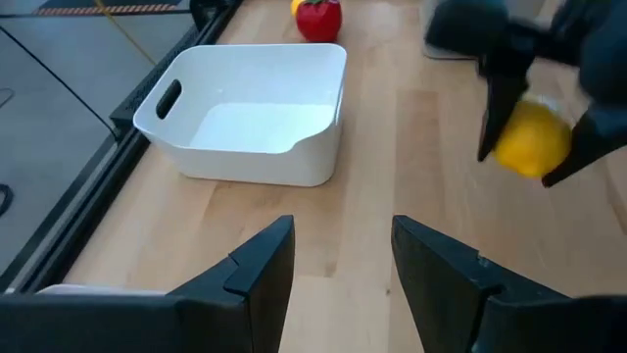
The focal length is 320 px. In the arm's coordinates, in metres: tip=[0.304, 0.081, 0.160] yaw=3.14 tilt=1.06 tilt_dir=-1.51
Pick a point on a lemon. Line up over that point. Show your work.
Lemon: at (528, 142)
Where the gripper would land: (357, 349)
Error right in the picture ~ 0.121 m
Error up in the picture ~ 0.094 m
Picture right, in the arm's axes = (cos(yaw), sin(yaw)) = (cos(3.14), sin(3.14)) = (-1.000, 0.002)
Picture up, in the arm's axes = (-sin(yaw), cos(yaw)) = (-0.002, -1.000)
Move = error right * picture right + error up * picture up = 0.121 * (-1.000, 0.002) + 0.094 * (-0.002, -1.000) = (-0.121, -0.094) m
Goal = tip + move = (0.304, 0.081) + (-0.121, -0.094) = (0.183, -0.013) m
Distance to move = sqrt((-0.121)**2 + (-0.094)**2) = 0.153 m
Already lined up (within 0.02 m)? 0.153 >= 0.02, so no
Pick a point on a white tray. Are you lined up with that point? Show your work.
White tray: at (245, 117)
Where the gripper would land: (357, 349)
Error right in the picture ~ -0.117 m
Error up in the picture ~ 0.264 m
Picture right, in the arm's axes = (cos(yaw), sin(yaw)) = (cos(3.14), sin(3.14)) = (-1.000, 0.002)
Picture up, in the arm's axes = (-sin(yaw), cos(yaw)) = (-0.002, -1.000)
Move = error right * picture right + error up * picture up = -0.117 * (-1.000, 0.002) + 0.264 * (-0.002, -1.000) = (0.116, -0.264) m
Goal = tip + move = (0.304, 0.081) + (0.116, -0.264) = (0.420, -0.183) m
Distance to move = sqrt(0.116**2 + (-0.264)**2) = 0.288 m
Lined up (within 0.02 m)? 0.288 >= 0.02, so no
